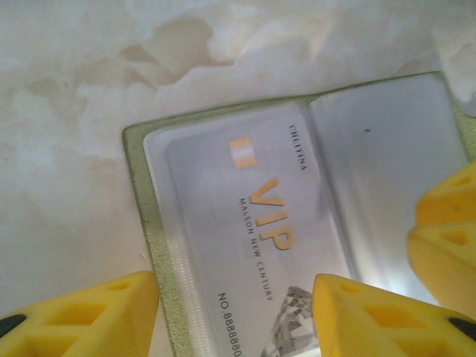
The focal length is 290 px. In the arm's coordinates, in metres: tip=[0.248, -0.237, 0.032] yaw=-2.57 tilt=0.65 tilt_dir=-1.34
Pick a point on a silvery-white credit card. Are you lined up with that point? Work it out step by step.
Silvery-white credit card: pixel (253, 223)
Spot straight below the gripper: (223, 278)
Offset right in the picture ≈ 0.011 m
Offset up in the picture ≈ 0.020 m
Picture right, in the arm's axes = (cos(yaw), sin(yaw)) = (cos(-2.57), sin(-2.57)) = (-0.841, -0.541)
Picture up, in the arm's axes = (-sin(yaw), cos(yaw)) = (0.541, -0.841)
Move = offset right * picture right + offset up * picture up = 0.011 * (-0.841, -0.541) + 0.020 * (0.541, -0.841) = (0.002, -0.023) m
Target = tip + move = (0.248, -0.237) + (0.002, -0.023) = (0.250, -0.260) m
Distance to move = sqrt(0.002^2 + (-0.023)^2) = 0.023 m
Lined up (within 0.02 m)? 0.023 >= 0.02, so no
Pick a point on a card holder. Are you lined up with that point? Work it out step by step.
Card holder: pixel (152, 245)
Spot straight below the gripper: (223, 278)
Offset right in the picture ≈ -0.027 m
Offset up in the picture ≈ 0.011 m
Picture right, in the arm's axes = (cos(yaw), sin(yaw)) = (cos(-2.57), sin(-2.57)) = (-0.841, -0.541)
Picture up, in the arm's axes = (-sin(yaw), cos(yaw)) = (0.541, -0.841)
Move = offset right * picture right + offset up * picture up = -0.027 * (-0.841, -0.541) + 0.011 * (0.541, -0.841) = (0.029, 0.005) m
Target = tip + move = (0.248, -0.237) + (0.029, 0.005) = (0.277, -0.232) m
Distance to move = sqrt(0.029^2 + 0.005^2) = 0.029 m
Lined up (within 0.02 m)? 0.029 >= 0.02, so no
